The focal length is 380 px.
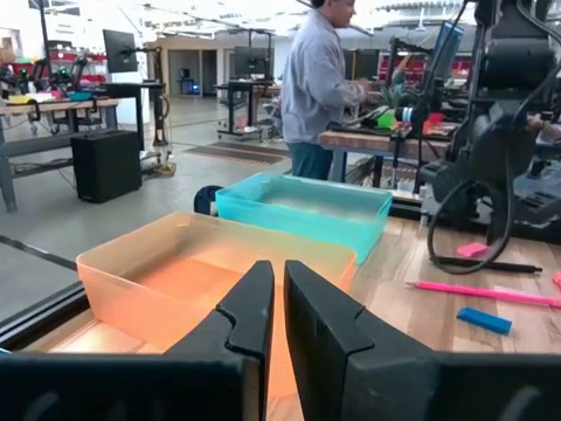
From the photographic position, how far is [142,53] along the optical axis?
3.948 meters

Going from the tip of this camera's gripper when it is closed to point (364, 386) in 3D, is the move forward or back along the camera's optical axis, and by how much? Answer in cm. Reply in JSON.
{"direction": "back", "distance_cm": 5.5}

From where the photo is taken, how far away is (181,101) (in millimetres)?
5235

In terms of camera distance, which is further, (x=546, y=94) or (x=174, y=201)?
(x=174, y=201)

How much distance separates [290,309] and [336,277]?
369 millimetres

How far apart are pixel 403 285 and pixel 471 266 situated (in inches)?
5.12

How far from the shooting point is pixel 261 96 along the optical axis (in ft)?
15.945

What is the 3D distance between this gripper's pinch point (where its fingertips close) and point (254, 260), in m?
0.384

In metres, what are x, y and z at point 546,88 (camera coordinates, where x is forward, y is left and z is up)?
(0.448, -0.297, 0.137)

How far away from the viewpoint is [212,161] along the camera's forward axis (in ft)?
14.993

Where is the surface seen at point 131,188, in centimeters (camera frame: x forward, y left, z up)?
(344.5, 140.2, 20.3)

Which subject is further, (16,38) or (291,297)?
(16,38)

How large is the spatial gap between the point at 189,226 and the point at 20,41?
453.2 centimetres

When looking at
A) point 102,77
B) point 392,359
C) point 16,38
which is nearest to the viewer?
point 392,359

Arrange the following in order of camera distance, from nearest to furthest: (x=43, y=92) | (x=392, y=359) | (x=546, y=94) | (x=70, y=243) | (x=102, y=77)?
1. (x=392, y=359)
2. (x=546, y=94)
3. (x=70, y=243)
4. (x=43, y=92)
5. (x=102, y=77)

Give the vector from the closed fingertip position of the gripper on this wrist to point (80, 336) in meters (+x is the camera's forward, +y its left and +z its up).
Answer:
(0.247, 0.200, -0.105)

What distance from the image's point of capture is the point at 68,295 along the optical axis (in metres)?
0.397

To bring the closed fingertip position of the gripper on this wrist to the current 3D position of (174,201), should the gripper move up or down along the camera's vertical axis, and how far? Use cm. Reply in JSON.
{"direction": "up", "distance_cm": 9.7}

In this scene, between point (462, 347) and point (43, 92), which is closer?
point (462, 347)

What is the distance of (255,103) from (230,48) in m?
0.728

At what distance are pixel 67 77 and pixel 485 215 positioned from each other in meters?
3.448

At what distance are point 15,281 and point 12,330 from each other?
2006mm

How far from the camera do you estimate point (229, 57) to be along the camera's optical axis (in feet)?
15.350

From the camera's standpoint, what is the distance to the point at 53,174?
3834 mm

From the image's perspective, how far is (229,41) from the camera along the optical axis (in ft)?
15.296

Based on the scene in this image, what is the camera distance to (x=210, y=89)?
4976mm

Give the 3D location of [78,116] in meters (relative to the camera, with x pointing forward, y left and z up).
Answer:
(3.306, 1.845, 0.860)
